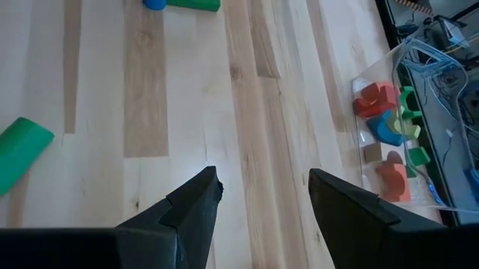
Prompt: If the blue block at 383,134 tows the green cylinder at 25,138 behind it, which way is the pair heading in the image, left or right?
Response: Right.

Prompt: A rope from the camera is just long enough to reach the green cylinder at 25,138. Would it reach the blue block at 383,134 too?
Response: No.

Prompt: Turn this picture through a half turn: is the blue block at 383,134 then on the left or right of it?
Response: Left.

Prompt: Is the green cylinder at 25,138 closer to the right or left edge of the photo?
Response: Left.

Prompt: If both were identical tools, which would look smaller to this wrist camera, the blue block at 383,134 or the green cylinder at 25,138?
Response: The blue block.

